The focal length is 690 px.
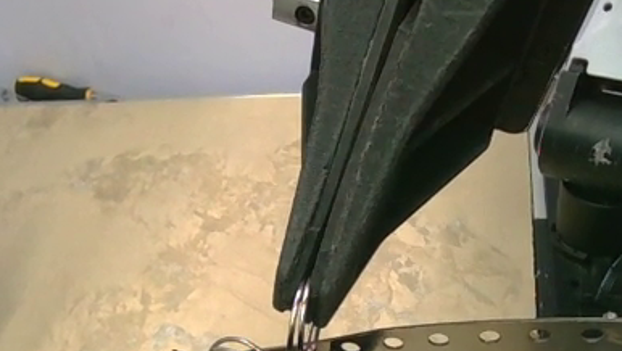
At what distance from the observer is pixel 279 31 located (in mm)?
808

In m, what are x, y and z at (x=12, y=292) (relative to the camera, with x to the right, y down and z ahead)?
(-0.268, 0.105, 0.607)

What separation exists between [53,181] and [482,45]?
66.9 cm

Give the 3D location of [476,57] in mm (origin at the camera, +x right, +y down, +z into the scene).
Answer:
(33, -23, 141)

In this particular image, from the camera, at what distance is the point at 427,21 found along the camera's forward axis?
0.431 ft

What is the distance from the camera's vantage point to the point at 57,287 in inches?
23.73

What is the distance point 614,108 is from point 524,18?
0.32 m

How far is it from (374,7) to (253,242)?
19.18 inches

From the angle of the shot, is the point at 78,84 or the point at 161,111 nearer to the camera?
the point at 161,111

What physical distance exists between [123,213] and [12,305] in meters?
0.14

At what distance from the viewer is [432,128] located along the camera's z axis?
0.460 ft

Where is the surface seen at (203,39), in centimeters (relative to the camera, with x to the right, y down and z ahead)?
(-12.7, -15.8, 83.5)

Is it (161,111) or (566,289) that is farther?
(161,111)

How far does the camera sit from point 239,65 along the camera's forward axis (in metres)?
0.85

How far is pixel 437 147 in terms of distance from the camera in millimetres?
162

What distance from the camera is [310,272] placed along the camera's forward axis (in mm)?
135

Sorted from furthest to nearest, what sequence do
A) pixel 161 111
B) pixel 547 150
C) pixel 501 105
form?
pixel 161 111 > pixel 547 150 > pixel 501 105

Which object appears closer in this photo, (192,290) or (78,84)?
(192,290)

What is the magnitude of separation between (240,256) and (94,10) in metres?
0.41

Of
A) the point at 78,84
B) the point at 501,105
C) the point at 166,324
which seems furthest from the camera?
the point at 78,84

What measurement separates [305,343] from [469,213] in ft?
1.56

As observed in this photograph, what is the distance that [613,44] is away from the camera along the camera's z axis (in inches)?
17.36

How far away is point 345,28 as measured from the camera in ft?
0.45
